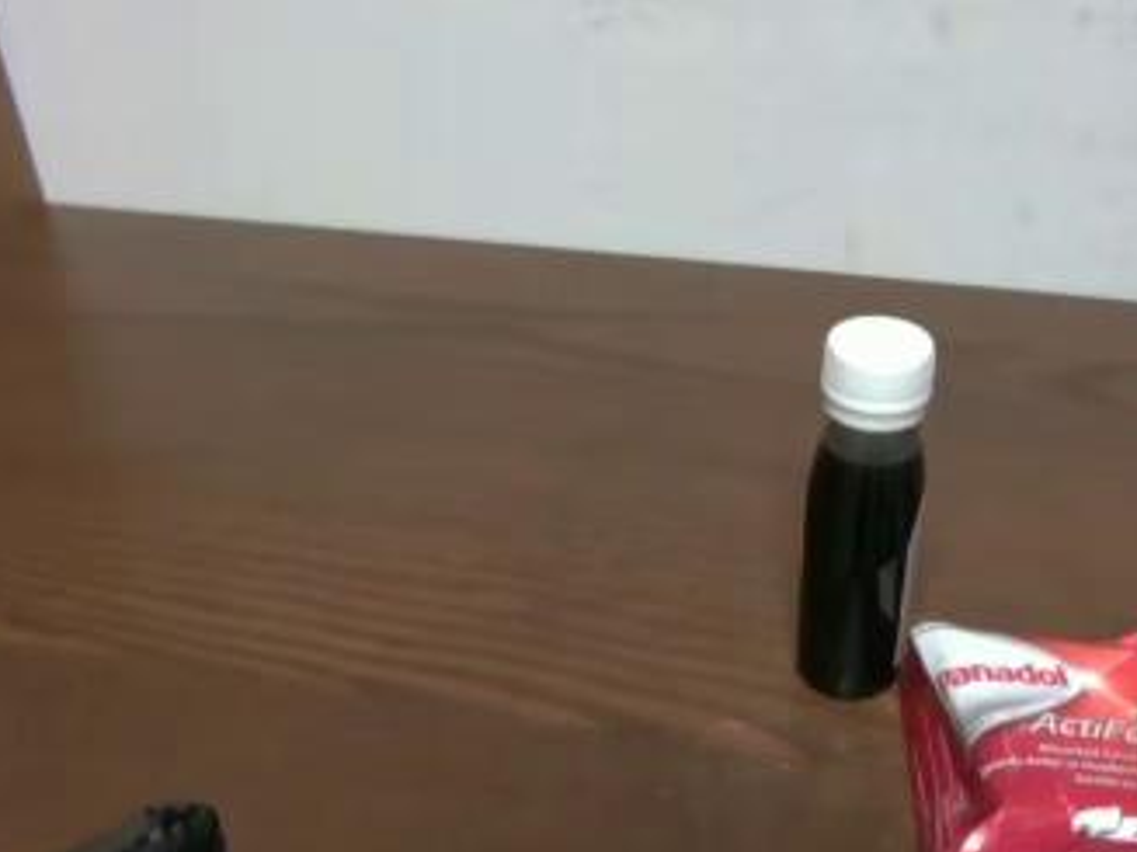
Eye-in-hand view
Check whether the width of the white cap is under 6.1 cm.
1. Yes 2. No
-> 1.
